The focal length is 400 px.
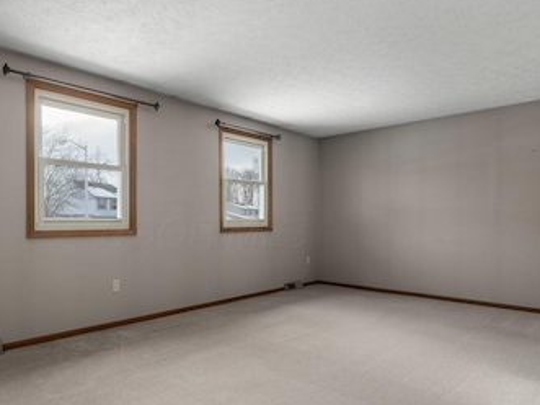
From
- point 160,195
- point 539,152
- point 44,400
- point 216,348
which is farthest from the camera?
point 539,152

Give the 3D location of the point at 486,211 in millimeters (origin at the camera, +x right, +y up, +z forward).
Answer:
(2578, -145, 5494)

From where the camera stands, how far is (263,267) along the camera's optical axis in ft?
18.9

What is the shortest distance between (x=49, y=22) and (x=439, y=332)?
13.8 feet

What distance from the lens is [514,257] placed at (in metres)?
5.29

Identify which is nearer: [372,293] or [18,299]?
[18,299]

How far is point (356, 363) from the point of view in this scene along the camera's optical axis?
306 centimetres

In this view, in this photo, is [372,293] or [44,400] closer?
[44,400]

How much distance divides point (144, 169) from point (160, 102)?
0.79 m

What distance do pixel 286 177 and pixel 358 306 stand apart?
2.18 metres

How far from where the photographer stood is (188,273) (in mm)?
4602

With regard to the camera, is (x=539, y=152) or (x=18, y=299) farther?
(x=539, y=152)

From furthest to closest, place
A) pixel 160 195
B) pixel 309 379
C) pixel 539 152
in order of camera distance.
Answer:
pixel 539 152 > pixel 160 195 > pixel 309 379

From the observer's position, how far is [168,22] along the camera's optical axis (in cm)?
287

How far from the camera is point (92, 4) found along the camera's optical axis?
8.37ft

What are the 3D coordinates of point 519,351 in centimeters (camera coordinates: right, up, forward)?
(196, -123, 356)

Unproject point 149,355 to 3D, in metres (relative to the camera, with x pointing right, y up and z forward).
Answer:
(-0.96, -1.20, 2.98)

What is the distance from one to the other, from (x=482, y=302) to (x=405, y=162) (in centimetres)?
207

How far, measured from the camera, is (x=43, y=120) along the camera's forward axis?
11.0 ft

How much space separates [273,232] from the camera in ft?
19.5

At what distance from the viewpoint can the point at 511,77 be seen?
4403 millimetres

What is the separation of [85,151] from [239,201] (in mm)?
2321

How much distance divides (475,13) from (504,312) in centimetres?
347
